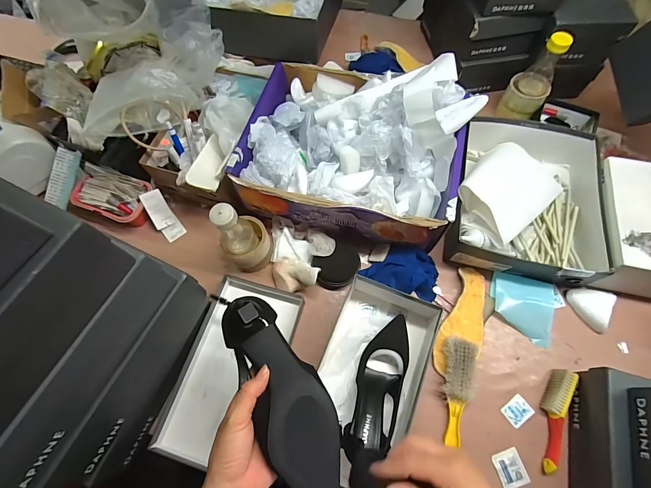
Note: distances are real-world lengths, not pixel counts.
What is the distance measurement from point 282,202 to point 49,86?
0.594 m

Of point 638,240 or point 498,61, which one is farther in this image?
point 498,61

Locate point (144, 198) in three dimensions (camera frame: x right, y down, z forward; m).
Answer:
(-0.380, -0.097, 0.680)

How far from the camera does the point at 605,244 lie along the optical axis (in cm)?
55.7

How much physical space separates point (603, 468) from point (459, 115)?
1.890ft

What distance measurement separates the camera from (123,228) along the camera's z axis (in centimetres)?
71.3

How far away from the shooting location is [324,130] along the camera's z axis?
0.623 metres

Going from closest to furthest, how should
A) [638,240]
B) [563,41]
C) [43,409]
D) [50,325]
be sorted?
[50,325] → [43,409] → [638,240] → [563,41]

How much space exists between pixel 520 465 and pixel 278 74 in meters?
0.836

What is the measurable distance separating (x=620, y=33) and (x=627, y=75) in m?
0.124

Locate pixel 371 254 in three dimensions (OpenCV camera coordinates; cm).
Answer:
(9.4, 2.1, 65.9)

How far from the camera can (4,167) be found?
662 mm

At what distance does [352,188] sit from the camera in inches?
24.42

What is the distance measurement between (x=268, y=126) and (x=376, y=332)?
1.459 feet

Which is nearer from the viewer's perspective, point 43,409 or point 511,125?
point 43,409

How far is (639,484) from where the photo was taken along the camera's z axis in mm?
412

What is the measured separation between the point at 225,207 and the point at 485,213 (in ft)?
1.449

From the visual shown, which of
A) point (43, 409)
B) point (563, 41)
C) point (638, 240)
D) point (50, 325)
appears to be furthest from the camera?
point (563, 41)

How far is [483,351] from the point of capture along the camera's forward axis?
58.4 centimetres

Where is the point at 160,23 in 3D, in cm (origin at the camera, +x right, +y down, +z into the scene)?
(-35.1, -46.7, 68.6)

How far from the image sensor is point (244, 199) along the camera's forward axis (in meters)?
0.642

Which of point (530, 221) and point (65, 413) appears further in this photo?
point (530, 221)

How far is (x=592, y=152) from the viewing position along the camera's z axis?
633mm
